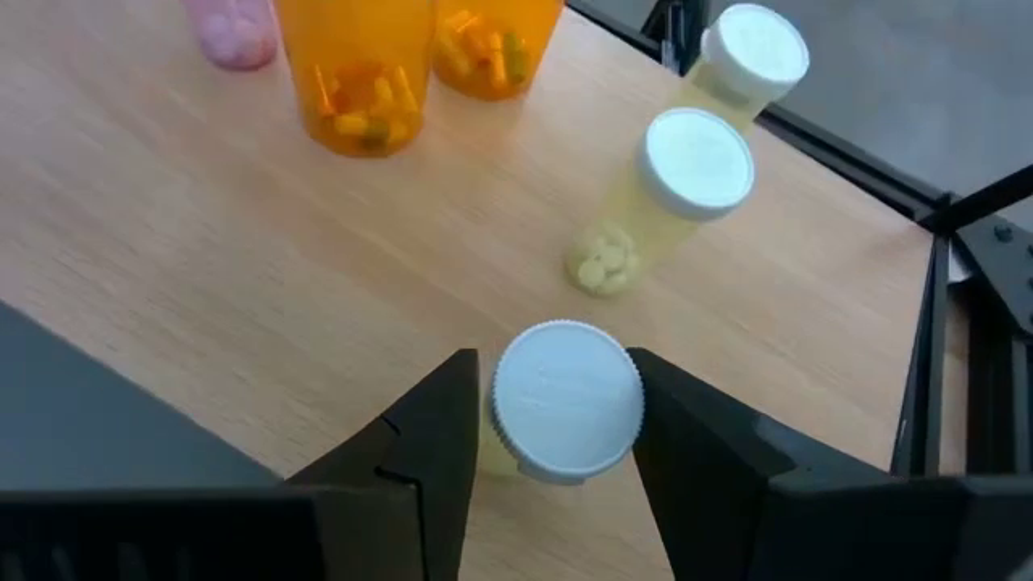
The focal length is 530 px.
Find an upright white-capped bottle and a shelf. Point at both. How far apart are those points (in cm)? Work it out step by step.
Upright white-capped bottle: at (564, 397), depth ≈ 9.2 cm
Shelf: at (196, 291), depth ≈ 13.8 cm
Offset in the image plane ≈ 9.4 cm
Depth offset = 13.8 − 9.2 = 4.6 cm
Distance = √(offset in the image plane² + depth offset²) = √(9.4² + 4.6²) = 10.5 cm
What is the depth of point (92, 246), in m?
0.137
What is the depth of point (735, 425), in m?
0.074
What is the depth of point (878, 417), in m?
0.167
